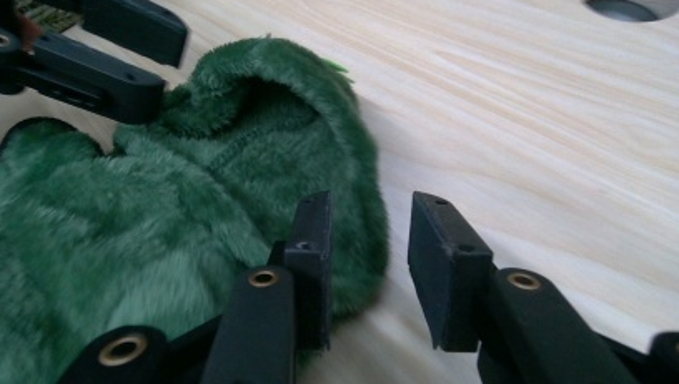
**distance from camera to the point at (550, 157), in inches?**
about 6 inches

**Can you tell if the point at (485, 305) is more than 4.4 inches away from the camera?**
no

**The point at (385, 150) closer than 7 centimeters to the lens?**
no

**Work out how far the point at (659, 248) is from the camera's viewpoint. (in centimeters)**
about 13 centimeters

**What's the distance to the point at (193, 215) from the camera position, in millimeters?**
about 129 millimeters

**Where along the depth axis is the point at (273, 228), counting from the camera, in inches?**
about 5 inches

